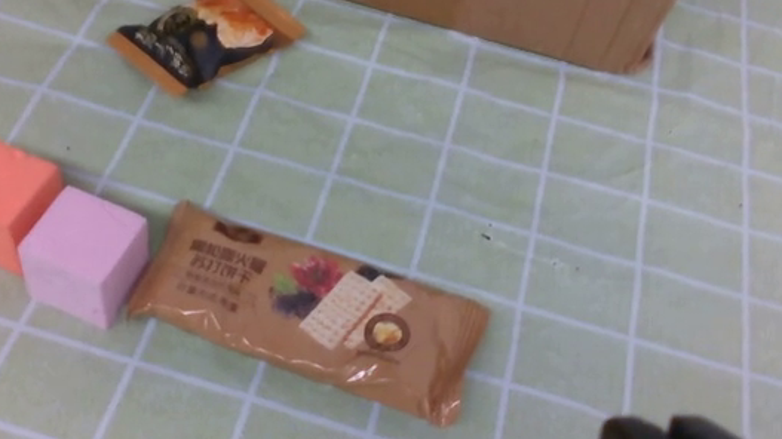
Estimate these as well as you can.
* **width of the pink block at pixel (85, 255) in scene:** 4.5 cm
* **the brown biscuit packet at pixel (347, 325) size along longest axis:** 13.1 cm
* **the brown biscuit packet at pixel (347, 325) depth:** 35.4 cm
